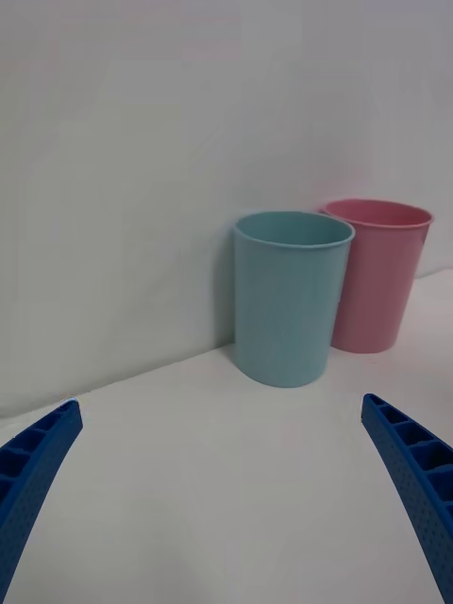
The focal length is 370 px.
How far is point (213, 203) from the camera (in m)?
0.528
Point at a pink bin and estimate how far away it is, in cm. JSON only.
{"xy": [386, 250], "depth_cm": 53.5}
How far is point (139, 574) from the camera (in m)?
0.328
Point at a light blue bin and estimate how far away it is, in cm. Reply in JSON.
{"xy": [288, 284], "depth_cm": 46.9}
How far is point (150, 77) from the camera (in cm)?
42.4
